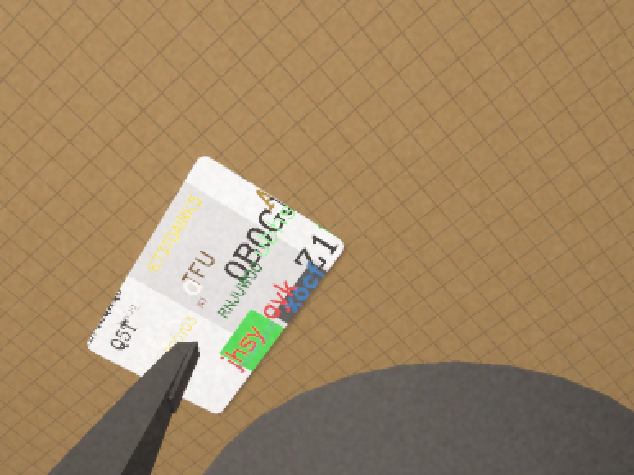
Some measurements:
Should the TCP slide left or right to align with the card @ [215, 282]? Left for the card @ [215, 282].
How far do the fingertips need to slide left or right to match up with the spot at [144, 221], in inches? It comes to 3.4 inches left.
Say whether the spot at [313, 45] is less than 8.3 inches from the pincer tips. yes
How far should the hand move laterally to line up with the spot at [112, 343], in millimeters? 103 millimeters left, roughly.
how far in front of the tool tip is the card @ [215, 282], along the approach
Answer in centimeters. About 5.8 centimeters.
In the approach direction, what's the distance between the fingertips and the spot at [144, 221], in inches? Still 2.3 inches.
